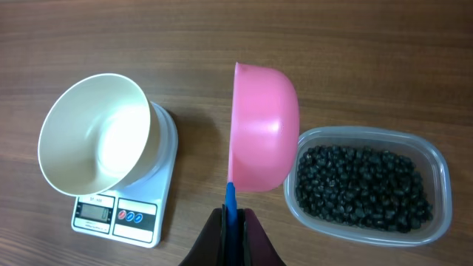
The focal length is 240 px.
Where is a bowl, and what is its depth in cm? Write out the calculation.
Pixel: (357, 137)
Endpoints: (360, 241), (380, 128)
Apparent size = √((380 − 360)² + (241 − 128)²) = 115 px
Physical size ≈ 12.3 cm
Depth = focal length × physical size ÷ apparent size = 240 × 12.3 ÷ 115 = 25.7 cm
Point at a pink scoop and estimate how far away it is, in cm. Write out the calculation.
Pixel: (264, 111)
Endpoints: (260, 191), (269, 68)
Apparent size = √((269 − 260)² + (191 − 68)²) = 123 px
Physical size ≈ 5.9 cm
Depth = focal length × physical size ÷ apparent size = 240 × 5.9 ÷ 123 = 11.5 cm
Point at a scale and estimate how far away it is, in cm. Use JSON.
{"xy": [119, 215], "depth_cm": 35.8}
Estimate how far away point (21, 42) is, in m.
0.552
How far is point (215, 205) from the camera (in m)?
0.353
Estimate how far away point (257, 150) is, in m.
0.105
